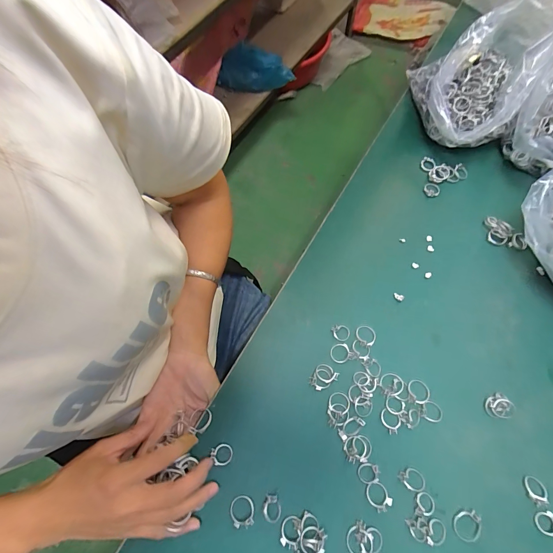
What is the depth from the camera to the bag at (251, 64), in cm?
111.3
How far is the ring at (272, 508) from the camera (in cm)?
28.5
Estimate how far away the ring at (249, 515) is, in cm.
28.5
